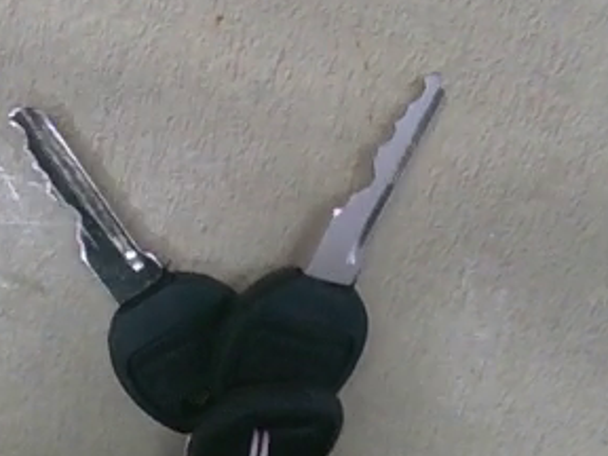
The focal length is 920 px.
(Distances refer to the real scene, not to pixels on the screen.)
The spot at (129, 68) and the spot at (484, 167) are 0.051 m apart.
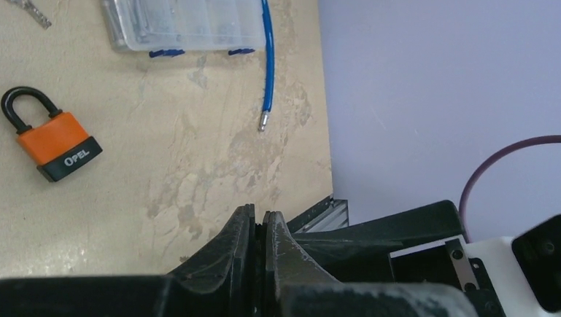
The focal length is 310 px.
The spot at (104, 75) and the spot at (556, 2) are 0.652 m apart.
